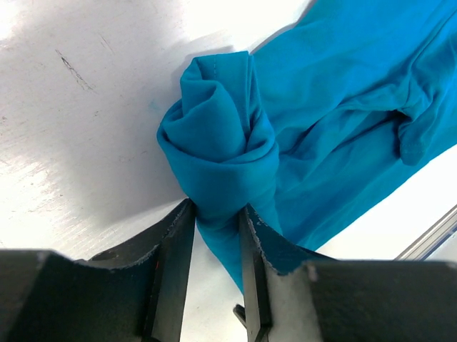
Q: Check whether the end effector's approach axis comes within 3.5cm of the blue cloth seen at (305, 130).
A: No.
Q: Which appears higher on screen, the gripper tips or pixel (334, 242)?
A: The gripper tips.
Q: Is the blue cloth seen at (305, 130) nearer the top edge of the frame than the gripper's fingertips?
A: Yes.
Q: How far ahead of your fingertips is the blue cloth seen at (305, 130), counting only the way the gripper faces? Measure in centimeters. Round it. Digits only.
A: 5
